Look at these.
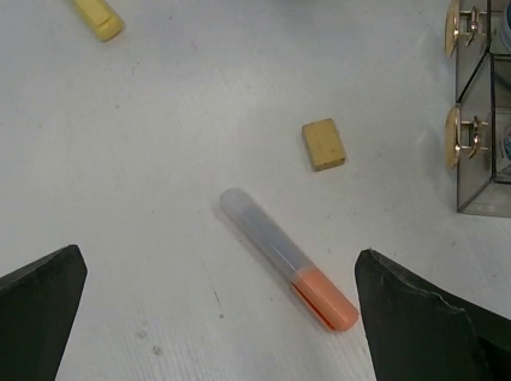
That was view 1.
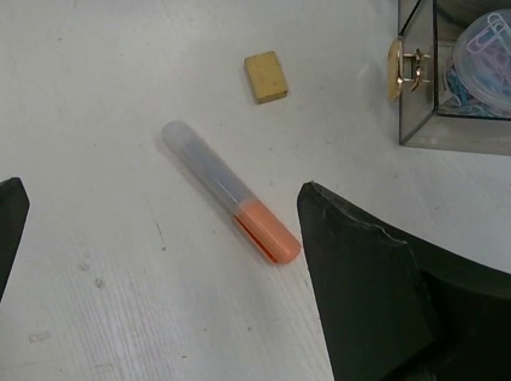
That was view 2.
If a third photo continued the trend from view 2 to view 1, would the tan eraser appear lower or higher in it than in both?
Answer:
lower
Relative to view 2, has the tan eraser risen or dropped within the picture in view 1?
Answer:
dropped
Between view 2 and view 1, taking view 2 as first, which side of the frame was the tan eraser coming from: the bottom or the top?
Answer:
the top
